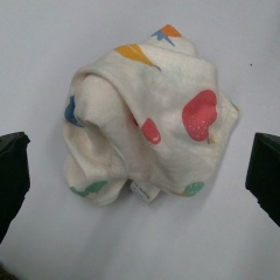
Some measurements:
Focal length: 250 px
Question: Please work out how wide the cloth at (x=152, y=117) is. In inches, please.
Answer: 5.0in

